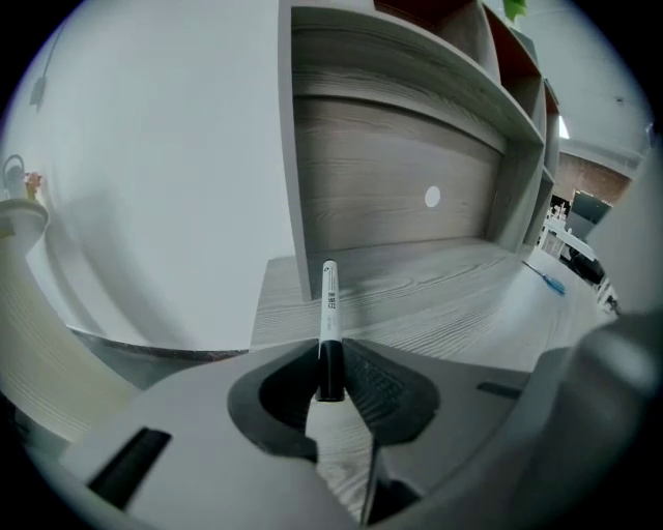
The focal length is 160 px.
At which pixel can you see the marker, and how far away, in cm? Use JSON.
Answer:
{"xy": [328, 305], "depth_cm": 14.0}

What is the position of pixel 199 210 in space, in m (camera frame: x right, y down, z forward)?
(-0.240, -0.100, 0.229)

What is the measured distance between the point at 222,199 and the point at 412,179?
368 millimetres

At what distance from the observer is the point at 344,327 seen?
16.9 centimetres

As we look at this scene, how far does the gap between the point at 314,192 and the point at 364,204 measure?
9.9 cm

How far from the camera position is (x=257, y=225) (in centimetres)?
27.1

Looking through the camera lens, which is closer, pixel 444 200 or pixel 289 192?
pixel 289 192

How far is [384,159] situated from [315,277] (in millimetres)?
247

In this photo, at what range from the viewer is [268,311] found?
0.19m

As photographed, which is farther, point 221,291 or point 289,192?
point 221,291

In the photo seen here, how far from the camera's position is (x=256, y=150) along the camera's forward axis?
204 mm

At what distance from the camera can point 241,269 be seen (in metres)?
0.31

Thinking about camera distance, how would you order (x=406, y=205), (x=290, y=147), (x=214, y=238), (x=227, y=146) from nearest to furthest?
1. (x=290, y=147)
2. (x=227, y=146)
3. (x=214, y=238)
4. (x=406, y=205)

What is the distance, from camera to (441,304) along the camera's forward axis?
0.19 m

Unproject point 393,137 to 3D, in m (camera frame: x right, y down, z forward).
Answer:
(0.114, -0.231, 0.224)

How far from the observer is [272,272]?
0.26m

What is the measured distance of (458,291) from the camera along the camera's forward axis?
205mm

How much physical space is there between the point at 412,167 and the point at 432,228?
0.553 feet
